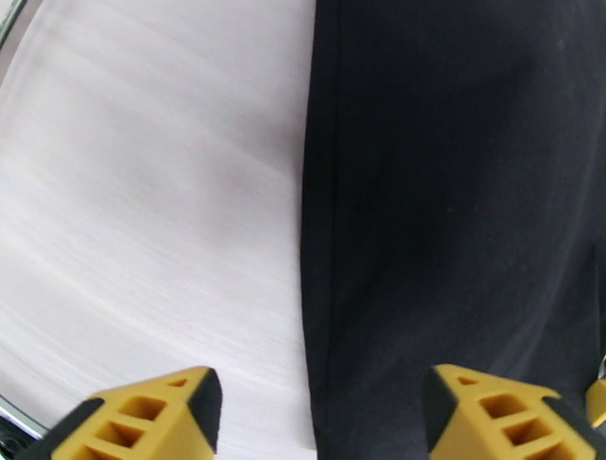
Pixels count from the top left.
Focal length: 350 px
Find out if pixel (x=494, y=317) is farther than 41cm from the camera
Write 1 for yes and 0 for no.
0
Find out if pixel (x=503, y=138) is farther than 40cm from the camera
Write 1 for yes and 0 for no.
0
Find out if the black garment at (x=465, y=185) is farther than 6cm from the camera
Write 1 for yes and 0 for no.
1
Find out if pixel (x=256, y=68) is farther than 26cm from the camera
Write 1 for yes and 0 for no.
0
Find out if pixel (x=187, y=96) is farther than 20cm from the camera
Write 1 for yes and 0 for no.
0
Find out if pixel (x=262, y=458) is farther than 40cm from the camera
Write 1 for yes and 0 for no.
0
